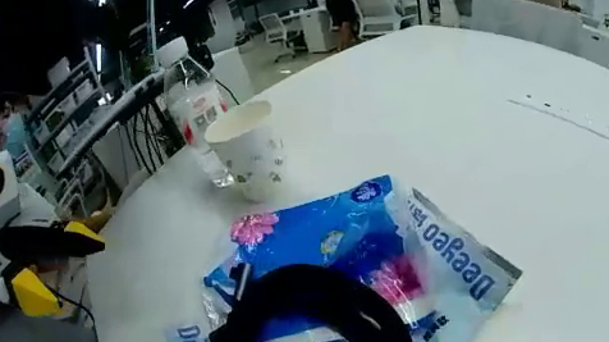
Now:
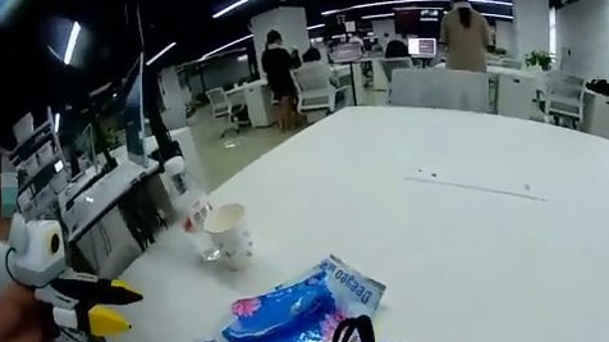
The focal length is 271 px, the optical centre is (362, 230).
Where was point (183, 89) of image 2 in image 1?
[236, 19]
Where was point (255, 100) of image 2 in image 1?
[312, 26]
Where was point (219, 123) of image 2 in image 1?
[273, 49]
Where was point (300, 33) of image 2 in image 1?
out of view
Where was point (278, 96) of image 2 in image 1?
[337, 22]
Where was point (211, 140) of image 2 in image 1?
[264, 65]
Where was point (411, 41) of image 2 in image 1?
out of view
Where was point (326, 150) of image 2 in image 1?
[398, 59]
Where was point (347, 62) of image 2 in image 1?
out of view
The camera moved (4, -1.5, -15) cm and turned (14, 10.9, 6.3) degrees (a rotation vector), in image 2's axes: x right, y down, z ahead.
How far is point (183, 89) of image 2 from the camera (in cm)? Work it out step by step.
In image 1: (236, 19)
Lens distortion: too large to triangulate
Estimated depth ≈ 379.6 cm
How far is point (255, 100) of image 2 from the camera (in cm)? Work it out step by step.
In image 1: (312, 26)
Lens distortion: too large to triangulate
Estimated depth ≈ 368.3 cm
